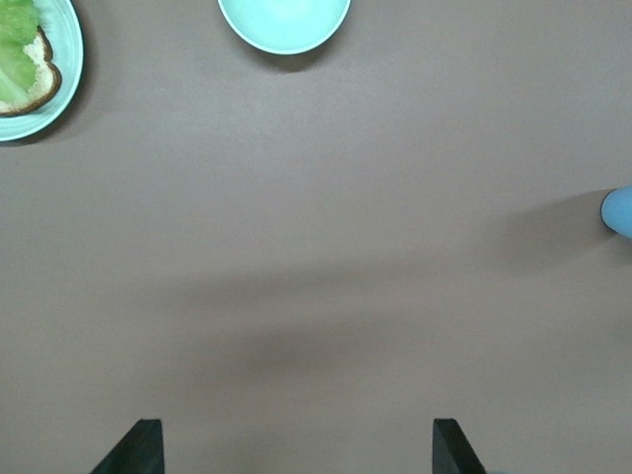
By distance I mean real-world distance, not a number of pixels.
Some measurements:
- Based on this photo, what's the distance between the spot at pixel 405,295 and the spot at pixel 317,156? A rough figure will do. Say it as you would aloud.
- twenty centimetres
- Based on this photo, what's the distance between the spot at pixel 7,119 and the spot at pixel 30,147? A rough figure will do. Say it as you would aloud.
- three centimetres
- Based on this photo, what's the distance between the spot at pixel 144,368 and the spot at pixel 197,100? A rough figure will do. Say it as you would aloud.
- thirty-two centimetres
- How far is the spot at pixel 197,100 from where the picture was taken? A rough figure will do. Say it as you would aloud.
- fifty-one centimetres
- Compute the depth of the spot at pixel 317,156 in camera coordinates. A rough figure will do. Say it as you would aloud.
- fifty-three centimetres
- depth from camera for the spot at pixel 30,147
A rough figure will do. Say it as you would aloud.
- fifty-one centimetres
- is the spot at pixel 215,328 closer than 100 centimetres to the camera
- yes
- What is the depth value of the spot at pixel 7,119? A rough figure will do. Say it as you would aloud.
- fifty centimetres
